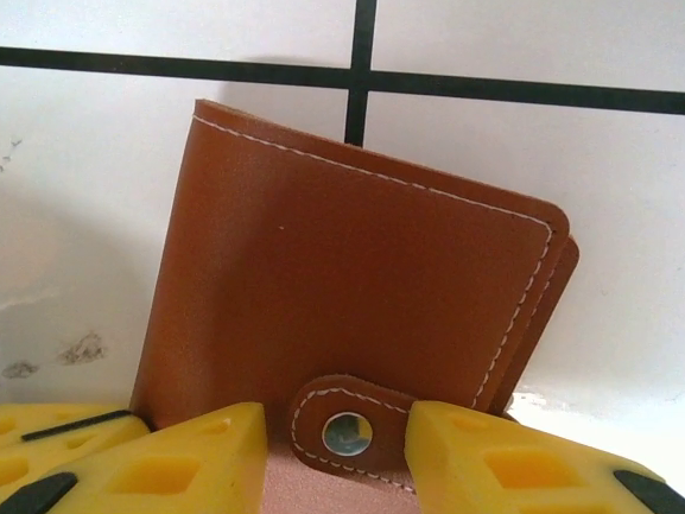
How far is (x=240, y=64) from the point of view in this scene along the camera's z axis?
0.096 metres

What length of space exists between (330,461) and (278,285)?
0.037 metres

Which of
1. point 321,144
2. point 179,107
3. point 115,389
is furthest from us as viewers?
point 115,389

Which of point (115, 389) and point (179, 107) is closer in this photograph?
point (179, 107)

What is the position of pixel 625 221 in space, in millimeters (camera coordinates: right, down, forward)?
(56, -7, 93)

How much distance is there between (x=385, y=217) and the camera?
3.18 inches

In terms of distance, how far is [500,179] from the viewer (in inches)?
3.71

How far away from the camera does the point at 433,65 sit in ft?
0.298

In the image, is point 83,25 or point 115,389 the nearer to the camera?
point 83,25

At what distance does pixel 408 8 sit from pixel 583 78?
0.035m

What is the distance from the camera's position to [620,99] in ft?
0.288

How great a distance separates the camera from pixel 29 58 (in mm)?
102

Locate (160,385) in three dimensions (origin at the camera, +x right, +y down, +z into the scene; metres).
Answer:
(-0.039, 0.027, 0.099)

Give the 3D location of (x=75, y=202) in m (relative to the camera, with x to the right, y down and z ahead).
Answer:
(-0.063, -0.013, 0.109)

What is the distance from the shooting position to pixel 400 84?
92 millimetres

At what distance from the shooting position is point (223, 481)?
63 millimetres

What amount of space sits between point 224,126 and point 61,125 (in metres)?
0.050

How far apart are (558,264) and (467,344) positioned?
0.85 inches

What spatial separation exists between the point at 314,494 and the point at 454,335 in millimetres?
47

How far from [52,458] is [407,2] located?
10.8 cm

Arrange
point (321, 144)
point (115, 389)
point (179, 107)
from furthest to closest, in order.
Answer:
point (115, 389) > point (179, 107) > point (321, 144)

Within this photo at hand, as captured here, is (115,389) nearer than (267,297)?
No

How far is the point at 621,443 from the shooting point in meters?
0.104
